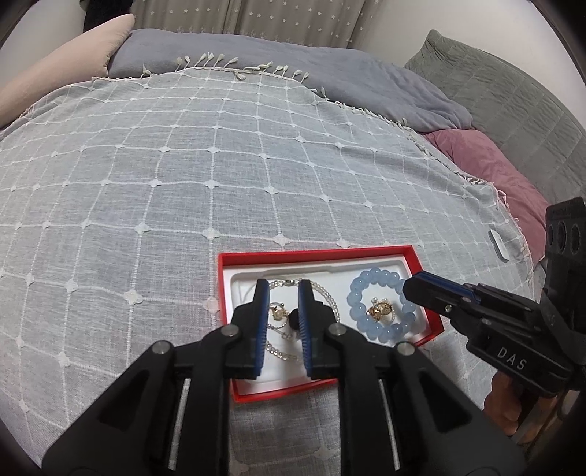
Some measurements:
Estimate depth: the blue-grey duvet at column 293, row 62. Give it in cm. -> About 57.9 cm.
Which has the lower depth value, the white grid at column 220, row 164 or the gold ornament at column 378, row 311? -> The gold ornament.
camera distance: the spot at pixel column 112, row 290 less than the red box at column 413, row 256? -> Yep.
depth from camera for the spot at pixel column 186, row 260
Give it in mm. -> About 188 mm.
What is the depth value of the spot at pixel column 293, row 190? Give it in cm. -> About 28.1 cm.
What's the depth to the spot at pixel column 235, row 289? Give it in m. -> About 0.148 m.
